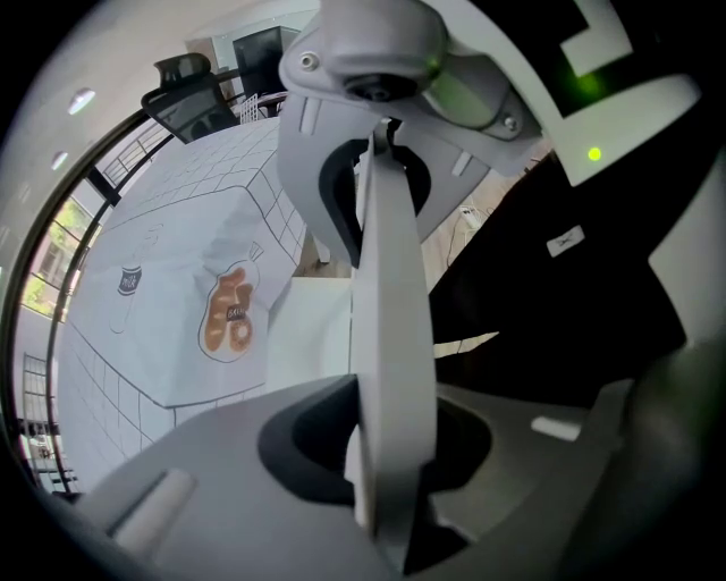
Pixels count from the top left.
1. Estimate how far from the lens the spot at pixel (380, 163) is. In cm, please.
9.4 cm
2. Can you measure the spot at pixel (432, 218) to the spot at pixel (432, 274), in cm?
103.3 cm
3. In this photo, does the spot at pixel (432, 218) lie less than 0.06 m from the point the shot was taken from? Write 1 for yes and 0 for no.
0
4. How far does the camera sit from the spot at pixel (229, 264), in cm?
19.3 cm
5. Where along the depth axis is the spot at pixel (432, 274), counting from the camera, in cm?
104.6 cm
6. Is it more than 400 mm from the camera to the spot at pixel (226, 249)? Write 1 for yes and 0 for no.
0
